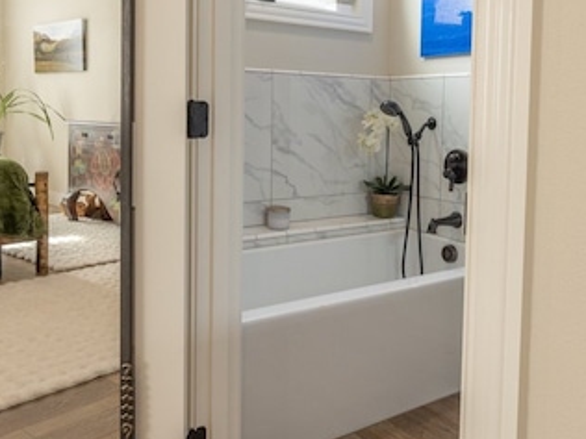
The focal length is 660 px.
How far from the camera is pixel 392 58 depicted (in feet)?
11.1

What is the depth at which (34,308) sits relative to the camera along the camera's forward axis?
1.64m

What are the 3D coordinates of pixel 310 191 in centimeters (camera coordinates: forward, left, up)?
(324, -9, 14)

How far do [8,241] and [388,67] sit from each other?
7.49 ft

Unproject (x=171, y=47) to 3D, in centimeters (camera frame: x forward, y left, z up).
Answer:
(147, 26, 38)

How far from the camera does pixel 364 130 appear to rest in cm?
334

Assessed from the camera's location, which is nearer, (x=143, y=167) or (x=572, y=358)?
(x=572, y=358)

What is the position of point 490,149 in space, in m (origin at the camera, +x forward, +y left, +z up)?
(0.79, -0.24, 0.09)

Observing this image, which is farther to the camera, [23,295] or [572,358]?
[23,295]

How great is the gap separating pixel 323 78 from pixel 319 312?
1.51 metres

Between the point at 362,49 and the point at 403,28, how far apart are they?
233 millimetres

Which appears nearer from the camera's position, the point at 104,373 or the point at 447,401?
the point at 104,373

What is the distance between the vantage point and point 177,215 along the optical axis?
60.1 inches

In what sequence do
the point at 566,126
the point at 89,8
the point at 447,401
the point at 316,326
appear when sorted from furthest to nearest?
the point at 447,401, the point at 316,326, the point at 89,8, the point at 566,126

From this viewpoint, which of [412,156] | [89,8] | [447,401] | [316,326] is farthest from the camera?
[412,156]

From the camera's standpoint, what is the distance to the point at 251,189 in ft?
10.0

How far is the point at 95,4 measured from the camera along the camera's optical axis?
150 centimetres

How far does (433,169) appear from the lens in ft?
10.6

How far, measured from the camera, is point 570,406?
0.74 meters

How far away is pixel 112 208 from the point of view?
1.54 meters

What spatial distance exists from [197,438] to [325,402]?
583 mm

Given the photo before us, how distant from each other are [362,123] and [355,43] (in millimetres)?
404

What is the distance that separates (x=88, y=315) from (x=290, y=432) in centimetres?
78
